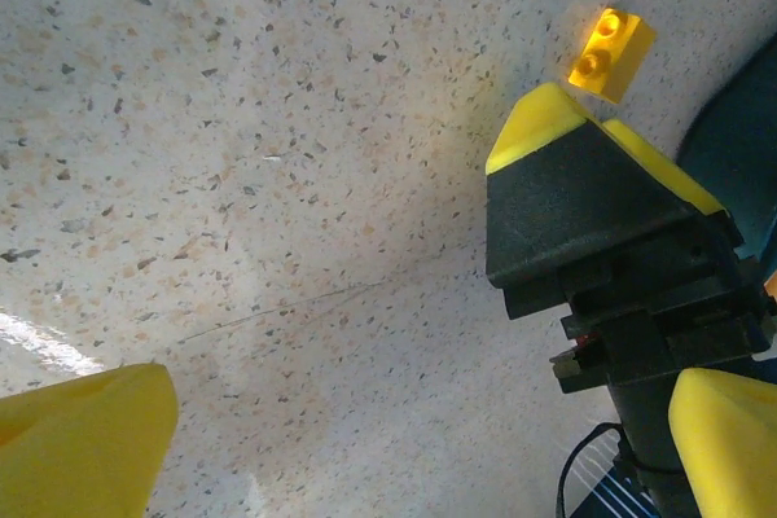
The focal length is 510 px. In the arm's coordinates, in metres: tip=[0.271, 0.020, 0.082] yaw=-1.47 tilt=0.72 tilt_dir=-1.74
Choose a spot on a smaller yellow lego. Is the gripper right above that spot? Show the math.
Smaller yellow lego: at (619, 42)
Where the gripper would land: (250, 209)
Gap right in the picture ≈ 0.148 m
Gap up in the picture ≈ 0.017 m
Picture right, in the arm's axes = (cos(yaw), sin(yaw)) = (cos(-1.47), sin(-1.47)) = (0.101, -0.995)
Picture up, in the arm's axes = (-sin(yaw), cos(yaw)) = (0.995, 0.101)
Move = gap right × picture right + gap up × picture up = 0.148 × (0.101, -0.995) + 0.017 × (0.995, 0.101) = (0.032, -0.146) m
Target = tip + move = (0.271, 0.020) + (0.032, -0.146) = (0.303, -0.126) m
Distance to move = √(0.032² + (-0.146)²) = 0.149 m
Lined up (within 0.02 m)? 0.149 ≥ 0.02, so no
